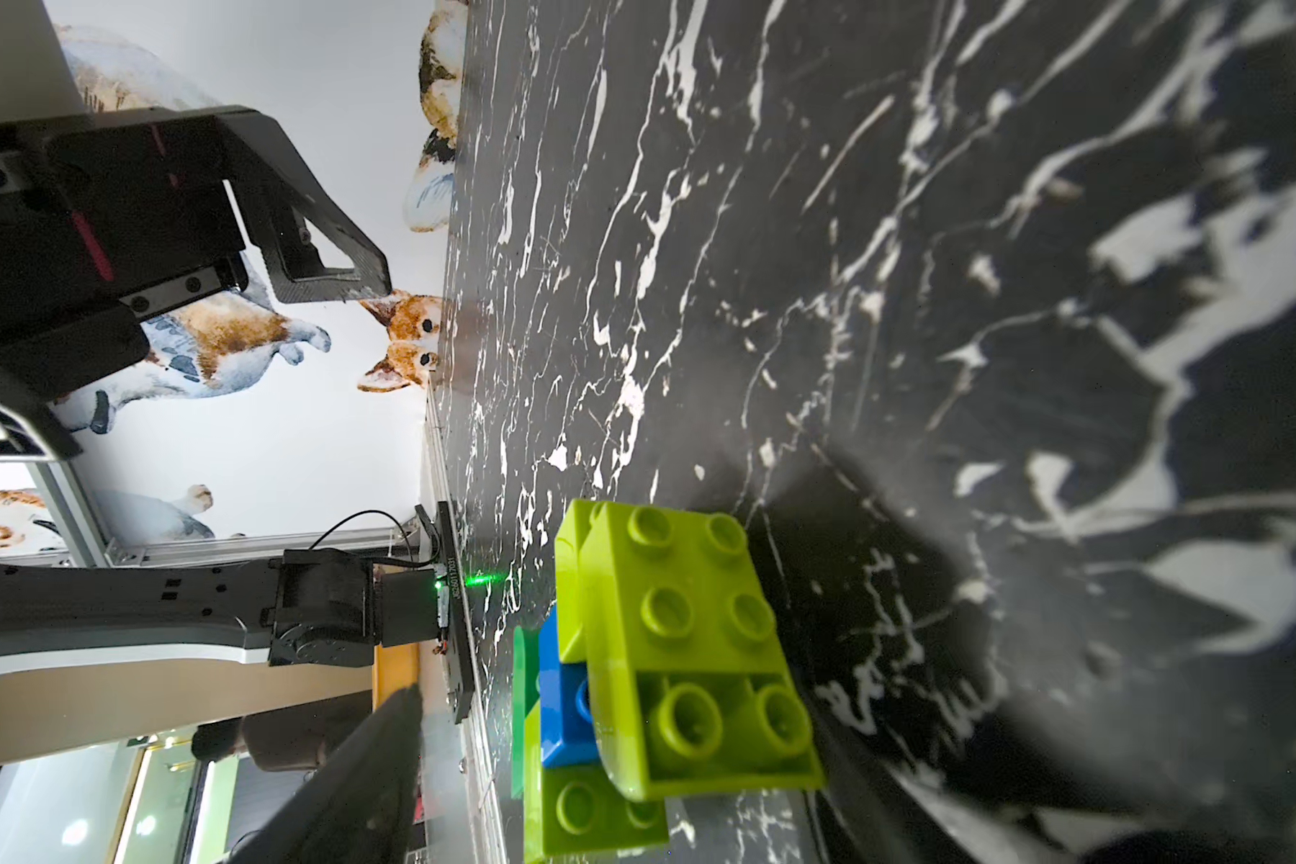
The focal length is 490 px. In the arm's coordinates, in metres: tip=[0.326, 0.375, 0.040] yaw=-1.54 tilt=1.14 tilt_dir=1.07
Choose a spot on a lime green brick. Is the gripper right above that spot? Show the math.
Lime green brick: pixel (579, 817)
Going straight down, the gripper lands at: (734, 679)
Gap right in the picture ≈ -0.009 m
Gap up in the picture ≈ -0.024 m
Picture right, in the arm's axes = (cos(yaw), sin(yaw)) = (cos(-1.54), sin(-1.54)) = (0.031, -1.000)
Picture up, in the arm's axes = (-sin(yaw), cos(yaw)) = (1.000, 0.031)
Move = gap right × picture right + gap up × picture up = -0.009 × (0.031, -1.000) + (-0.024) × (1.000, 0.031) = (-0.024, 0.008) m
New position = tip + move = (0.326, 0.375) + (-0.024, 0.008) = (0.302, 0.383) m
Distance to move = √((-0.024)² + 0.008²) = 0.025 m
Lined up (within 0.02 m)? 0.025 ≥ 0.02, so no
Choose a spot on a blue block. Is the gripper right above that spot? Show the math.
Blue block: pixel (564, 715)
Going straight down, the gripper lands at: (734, 679)
Gap right in the picture ≈ -0.010 m
Gap up in the picture ≈ -0.004 m
Picture right, in the arm's axes = (cos(yaw), sin(yaw)) = (cos(-1.54), sin(-1.54)) = (0.031, -1.000)
Picture up, in the arm's axes = (-sin(yaw), cos(yaw)) = (1.000, 0.031)
Move = gap right × picture right + gap up × picture up = -0.010 × (0.031, -1.000) + (-0.004) × (1.000, 0.031) = (-0.004, 0.010) m
New position = tip + move = (0.326, 0.375) + (-0.004, 0.010) = (0.322, 0.385) m
Distance to move = √((-0.004)² + 0.010²) = 0.011 m
Lined up (within 0.02 m)? 0.011 < 0.02, so yes
